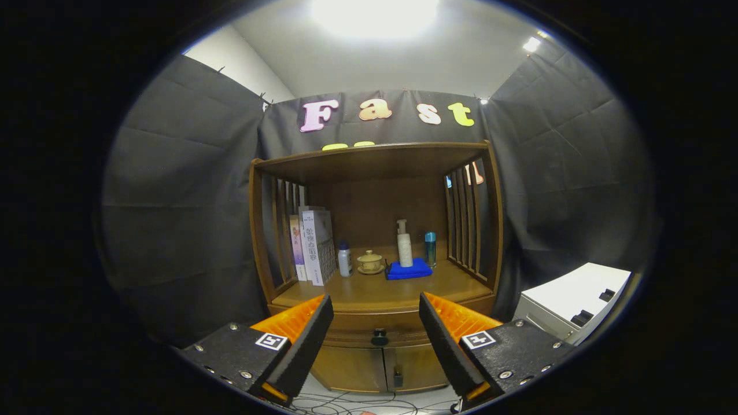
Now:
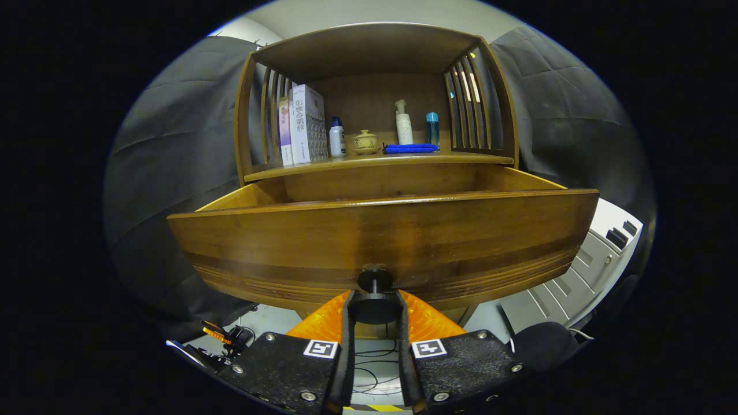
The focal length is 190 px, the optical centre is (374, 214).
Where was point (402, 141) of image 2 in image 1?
[402, 261]
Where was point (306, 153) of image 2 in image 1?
[320, 278]
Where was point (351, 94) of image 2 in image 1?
[357, 206]
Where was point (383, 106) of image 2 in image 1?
[386, 216]
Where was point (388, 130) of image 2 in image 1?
[390, 244]
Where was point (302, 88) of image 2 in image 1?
[311, 214]
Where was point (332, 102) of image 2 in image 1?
[338, 209]
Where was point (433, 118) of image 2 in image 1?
[431, 238]
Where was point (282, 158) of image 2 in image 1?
[298, 275]
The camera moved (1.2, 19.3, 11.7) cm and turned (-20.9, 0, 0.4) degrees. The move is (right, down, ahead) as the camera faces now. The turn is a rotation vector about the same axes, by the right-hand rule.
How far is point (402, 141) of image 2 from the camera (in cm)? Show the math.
Match in image 1: (402, 261)
Lens distortion: too large to triangulate
Depth: about 51.6 cm
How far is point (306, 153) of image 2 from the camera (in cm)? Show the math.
Match in image 1: (320, 278)
Lens distortion: too large to triangulate
Depth: about 42.0 cm
